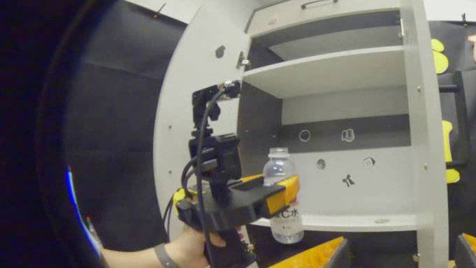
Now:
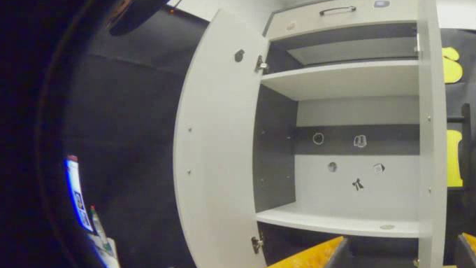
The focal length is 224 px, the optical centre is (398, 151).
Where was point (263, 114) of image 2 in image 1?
[247, 112]
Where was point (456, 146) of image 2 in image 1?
[448, 136]
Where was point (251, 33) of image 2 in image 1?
[232, 29]
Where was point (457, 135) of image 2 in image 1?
[448, 125]
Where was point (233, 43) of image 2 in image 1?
[213, 40]
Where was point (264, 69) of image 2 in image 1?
[246, 65]
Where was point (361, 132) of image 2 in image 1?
[349, 126]
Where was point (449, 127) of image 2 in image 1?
[441, 113]
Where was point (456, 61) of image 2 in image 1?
[441, 52]
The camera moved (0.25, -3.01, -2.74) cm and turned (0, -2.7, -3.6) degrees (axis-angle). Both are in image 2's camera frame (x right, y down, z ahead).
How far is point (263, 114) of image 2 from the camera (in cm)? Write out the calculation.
Match in image 1: (247, 112)
Lens distortion: too large to triangulate
Depth by eye ~ 59.0 cm
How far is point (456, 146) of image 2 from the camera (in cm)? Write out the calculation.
Match in image 1: (448, 136)
Lens distortion: small
Without the rotation = (448, 136) rotated by (0, 2.7, 3.6) degrees = (460, 139)
Shift in y = 139 - 146 = -7 px, too small to triangulate
Depth by eye ~ 100.4 cm
